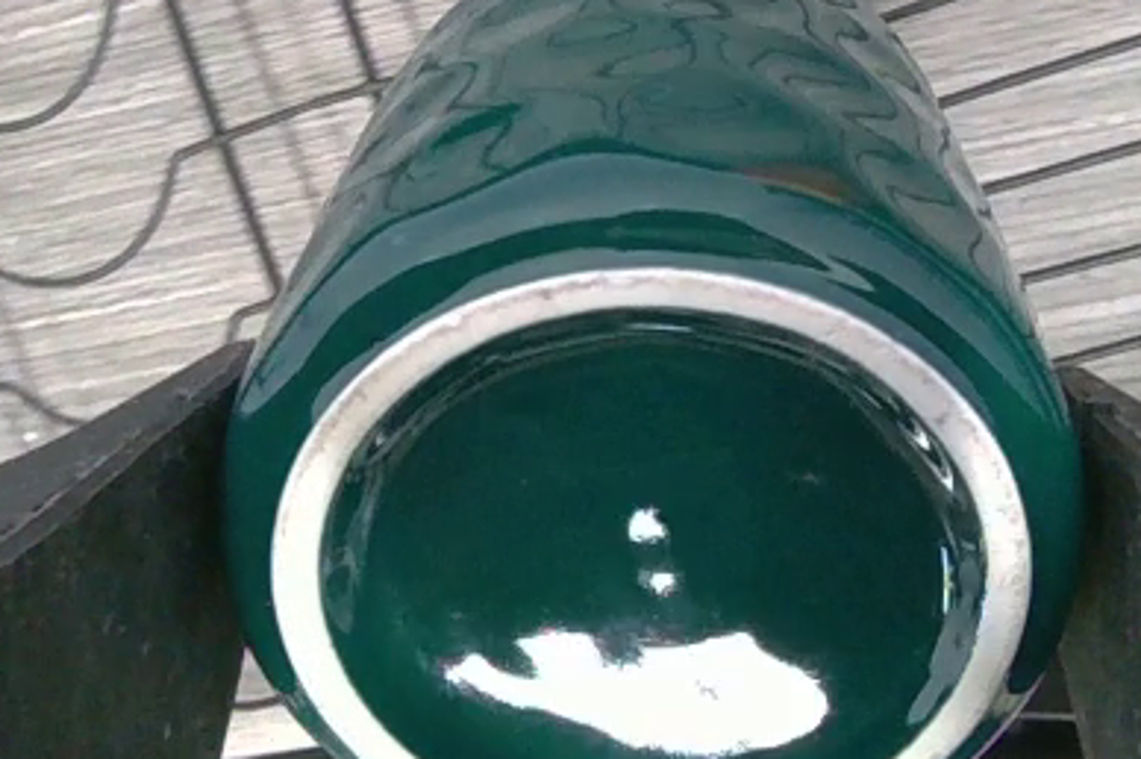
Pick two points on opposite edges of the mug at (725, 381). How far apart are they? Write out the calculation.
Physical size ~ 7.4 cm
Edge pixels: (233, 575), (1011, 269)
Apparent size = sqrt((1011 - 233)**2 + (575 - 269)**2) = 836 px
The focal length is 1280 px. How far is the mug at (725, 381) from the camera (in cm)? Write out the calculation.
Depth = focal length * physical size / apparent size = 1280 * 7.4 / 836 = 11.3 cm
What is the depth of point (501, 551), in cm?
11.0
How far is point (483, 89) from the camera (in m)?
0.126
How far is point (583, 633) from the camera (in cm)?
11.1
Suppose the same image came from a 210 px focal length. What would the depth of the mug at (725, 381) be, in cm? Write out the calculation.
Depth = focal length * physical size / apparent size = 210 * 7.4 / 836 = 1.9 cm
